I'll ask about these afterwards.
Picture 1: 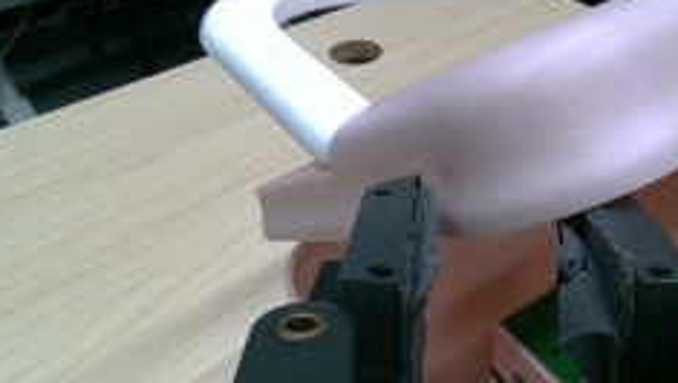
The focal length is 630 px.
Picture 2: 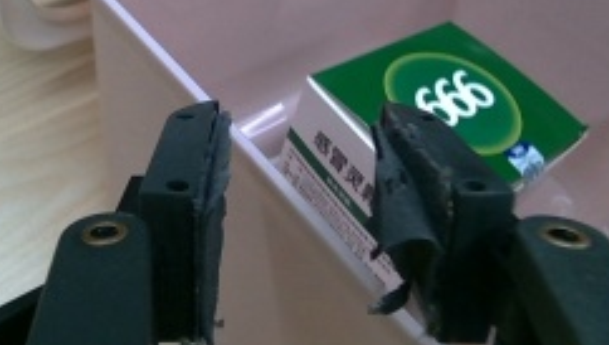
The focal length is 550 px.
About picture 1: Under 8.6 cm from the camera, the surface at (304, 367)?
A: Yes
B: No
A
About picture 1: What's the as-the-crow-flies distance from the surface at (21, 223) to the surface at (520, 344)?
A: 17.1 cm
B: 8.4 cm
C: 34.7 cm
C
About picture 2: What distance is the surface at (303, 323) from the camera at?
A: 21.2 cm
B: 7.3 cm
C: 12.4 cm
C
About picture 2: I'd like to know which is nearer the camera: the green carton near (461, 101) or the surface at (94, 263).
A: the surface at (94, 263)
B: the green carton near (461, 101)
A
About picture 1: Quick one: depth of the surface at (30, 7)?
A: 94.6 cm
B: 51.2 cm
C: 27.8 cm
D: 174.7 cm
D
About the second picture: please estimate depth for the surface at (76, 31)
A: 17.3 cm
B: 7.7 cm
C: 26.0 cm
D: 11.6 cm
C
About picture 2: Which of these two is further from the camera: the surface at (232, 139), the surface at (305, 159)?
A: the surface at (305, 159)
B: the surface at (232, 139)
A
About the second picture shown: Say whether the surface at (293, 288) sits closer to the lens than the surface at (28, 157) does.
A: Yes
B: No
A
